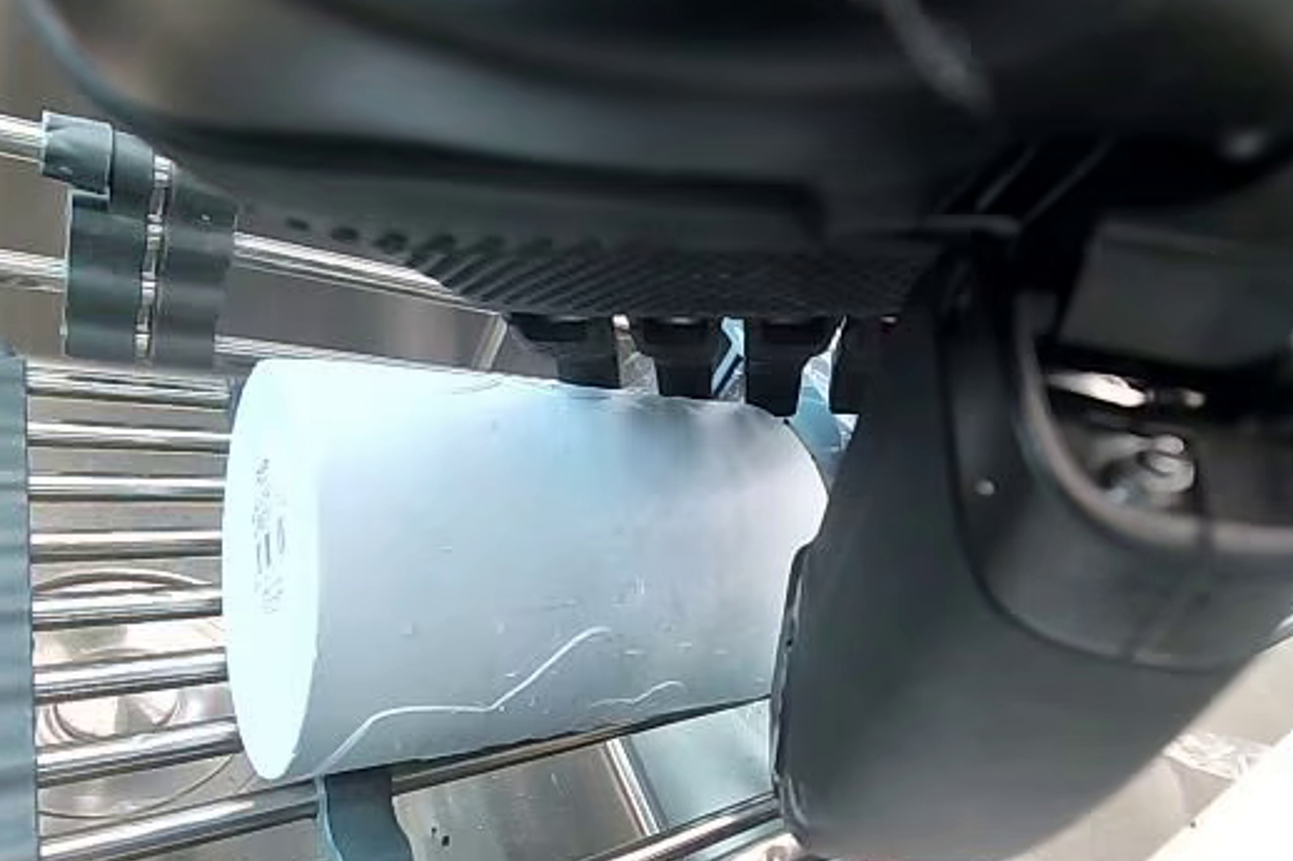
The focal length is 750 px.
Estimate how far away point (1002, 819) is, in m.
0.071
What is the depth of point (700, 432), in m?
0.116
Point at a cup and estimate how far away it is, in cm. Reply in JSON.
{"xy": [490, 555], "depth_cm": 9.7}
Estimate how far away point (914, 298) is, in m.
0.061
